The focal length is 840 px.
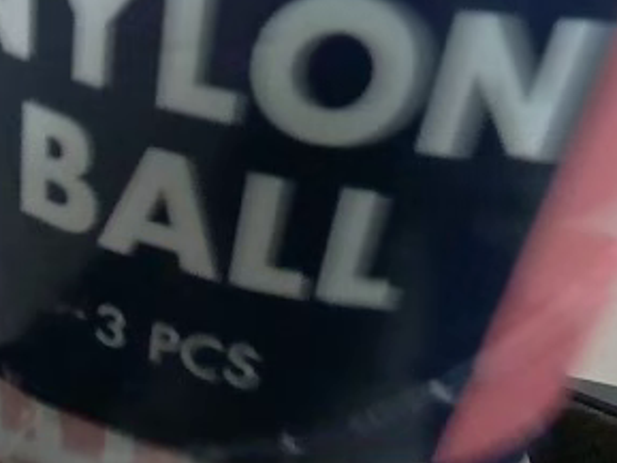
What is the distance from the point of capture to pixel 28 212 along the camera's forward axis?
59 millimetres

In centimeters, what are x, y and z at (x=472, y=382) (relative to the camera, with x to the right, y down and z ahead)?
(1.2, 1.1, 6.3)

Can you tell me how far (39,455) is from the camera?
6.2 centimetres

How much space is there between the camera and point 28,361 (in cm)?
6.0

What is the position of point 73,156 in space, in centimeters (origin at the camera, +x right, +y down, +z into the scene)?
(-1.6, -0.5, 5.7)

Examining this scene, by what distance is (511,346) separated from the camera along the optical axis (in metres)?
0.063

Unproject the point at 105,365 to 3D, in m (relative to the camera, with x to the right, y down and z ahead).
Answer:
(-0.015, 0.010, 0.059)

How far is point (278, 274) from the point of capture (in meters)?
0.057

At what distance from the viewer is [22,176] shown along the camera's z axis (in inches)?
2.29

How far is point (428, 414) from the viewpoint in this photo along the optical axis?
0.062 metres

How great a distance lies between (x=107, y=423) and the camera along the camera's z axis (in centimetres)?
5.8

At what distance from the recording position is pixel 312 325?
0.189 feet
